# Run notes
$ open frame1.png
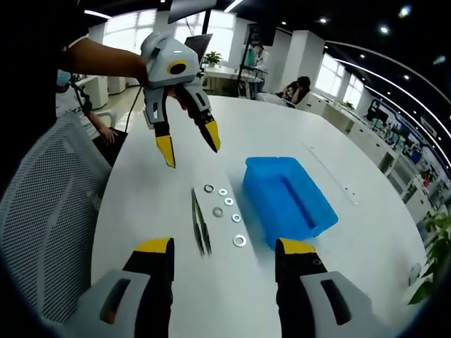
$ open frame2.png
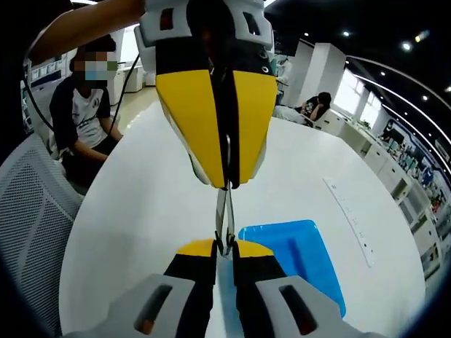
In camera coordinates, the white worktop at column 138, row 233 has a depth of 0.183 m.
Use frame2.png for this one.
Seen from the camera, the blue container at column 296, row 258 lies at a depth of 0.194 m.
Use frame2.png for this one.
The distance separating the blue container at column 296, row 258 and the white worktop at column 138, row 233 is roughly 0.241 m.
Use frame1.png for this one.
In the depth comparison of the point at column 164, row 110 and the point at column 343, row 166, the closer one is the point at column 164, row 110.
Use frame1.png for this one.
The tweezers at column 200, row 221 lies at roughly 0.223 m from the camera.
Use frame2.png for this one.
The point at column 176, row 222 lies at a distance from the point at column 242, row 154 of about 0.194 m.
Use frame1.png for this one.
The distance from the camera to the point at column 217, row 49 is 3.152 m.
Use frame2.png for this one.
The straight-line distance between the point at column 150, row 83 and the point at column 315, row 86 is 4.537 m.
